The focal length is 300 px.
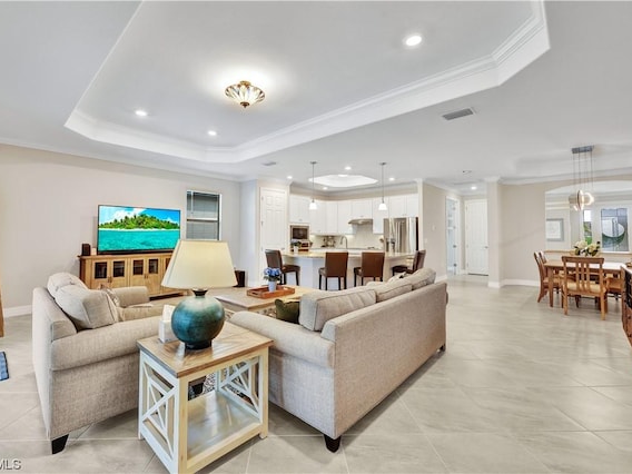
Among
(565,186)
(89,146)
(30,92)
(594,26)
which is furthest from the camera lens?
(565,186)

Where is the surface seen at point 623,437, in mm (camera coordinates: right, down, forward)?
(1857, 1215, 1932)

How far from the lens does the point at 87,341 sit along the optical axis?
1685 mm

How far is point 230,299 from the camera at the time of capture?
3258mm

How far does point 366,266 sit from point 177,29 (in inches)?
163

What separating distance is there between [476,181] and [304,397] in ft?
25.7

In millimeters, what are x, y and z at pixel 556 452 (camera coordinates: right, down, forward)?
(1354, 1213, 1782)

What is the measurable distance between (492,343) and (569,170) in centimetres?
529

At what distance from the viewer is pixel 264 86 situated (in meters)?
3.18

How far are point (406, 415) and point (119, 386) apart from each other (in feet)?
6.14

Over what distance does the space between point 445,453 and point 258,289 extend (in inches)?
97.1

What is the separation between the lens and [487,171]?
6754 mm

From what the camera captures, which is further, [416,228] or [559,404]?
[416,228]

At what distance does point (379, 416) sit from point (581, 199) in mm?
5643

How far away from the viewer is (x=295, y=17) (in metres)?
2.22

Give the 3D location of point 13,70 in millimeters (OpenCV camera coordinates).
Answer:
(-2578, -1419, 2479)

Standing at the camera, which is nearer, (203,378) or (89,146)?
(203,378)

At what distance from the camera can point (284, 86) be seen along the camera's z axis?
10.5ft

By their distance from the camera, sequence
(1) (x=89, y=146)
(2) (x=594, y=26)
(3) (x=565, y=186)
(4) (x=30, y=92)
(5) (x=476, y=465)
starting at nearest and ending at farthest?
(5) (x=476, y=465)
(2) (x=594, y=26)
(4) (x=30, y=92)
(1) (x=89, y=146)
(3) (x=565, y=186)

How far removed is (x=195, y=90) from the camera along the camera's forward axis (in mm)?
3279

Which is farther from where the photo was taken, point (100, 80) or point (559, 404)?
point (100, 80)

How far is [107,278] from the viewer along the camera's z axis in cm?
481

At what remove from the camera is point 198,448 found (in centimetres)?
155
